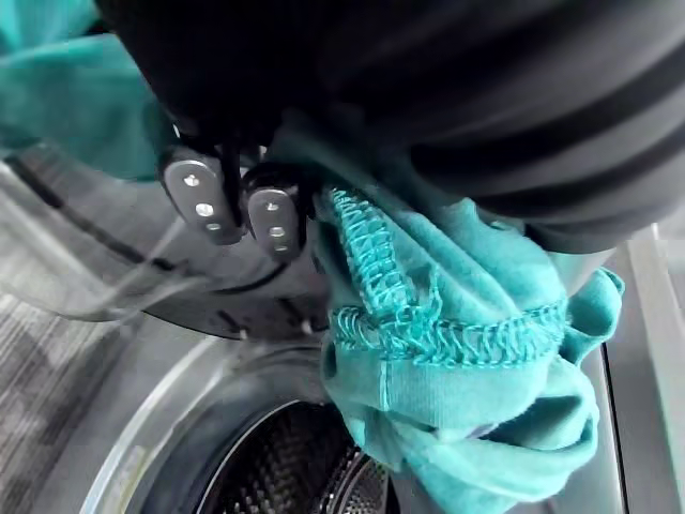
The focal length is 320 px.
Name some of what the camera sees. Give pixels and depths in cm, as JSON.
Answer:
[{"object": "teal garment", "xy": [460, 354], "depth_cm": 6.9}]

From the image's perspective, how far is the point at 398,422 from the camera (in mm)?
80

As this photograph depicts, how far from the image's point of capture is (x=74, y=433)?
1.611 ft

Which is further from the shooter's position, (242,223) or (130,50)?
(242,223)

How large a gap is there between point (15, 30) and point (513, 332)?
192 millimetres

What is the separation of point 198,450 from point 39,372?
11.42 inches

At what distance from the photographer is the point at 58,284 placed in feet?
0.689

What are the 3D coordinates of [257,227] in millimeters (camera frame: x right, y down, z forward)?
(-28, -12, 99)

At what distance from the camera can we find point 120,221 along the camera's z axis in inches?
8.23

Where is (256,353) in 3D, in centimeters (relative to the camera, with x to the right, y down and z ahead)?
(-11.7, 10.7, 40.4)

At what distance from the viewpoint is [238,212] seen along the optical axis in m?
0.102

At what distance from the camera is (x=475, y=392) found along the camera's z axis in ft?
0.230

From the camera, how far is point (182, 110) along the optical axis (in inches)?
3.07

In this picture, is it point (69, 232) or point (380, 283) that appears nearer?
point (380, 283)

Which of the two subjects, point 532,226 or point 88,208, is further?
point 88,208

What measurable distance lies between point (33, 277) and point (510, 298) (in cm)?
26.5

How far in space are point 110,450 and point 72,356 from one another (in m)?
0.166

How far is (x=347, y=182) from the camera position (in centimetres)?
8.4
